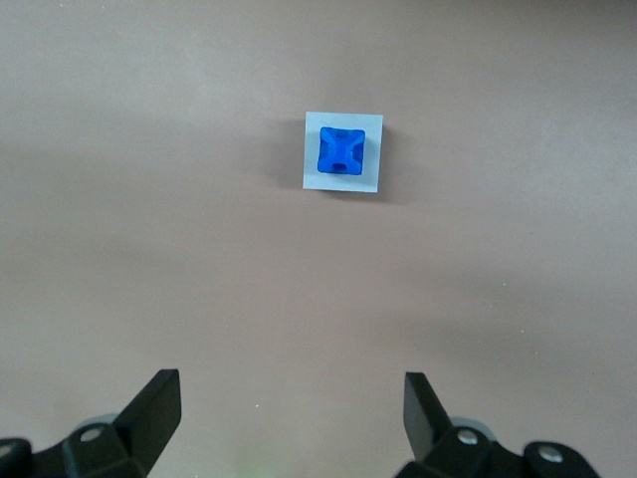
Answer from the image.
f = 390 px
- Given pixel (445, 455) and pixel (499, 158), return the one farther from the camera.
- Pixel (499, 158).
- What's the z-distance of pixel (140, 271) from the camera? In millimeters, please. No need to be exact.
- 587 millimetres.
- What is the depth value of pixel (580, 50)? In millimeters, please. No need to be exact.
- 488 millimetres.
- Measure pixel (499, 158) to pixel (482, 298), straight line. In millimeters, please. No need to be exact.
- 200 millimetres.
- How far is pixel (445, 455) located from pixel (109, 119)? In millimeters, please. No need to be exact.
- 607 millimetres.
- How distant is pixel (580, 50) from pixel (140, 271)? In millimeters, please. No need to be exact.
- 685 millimetres.
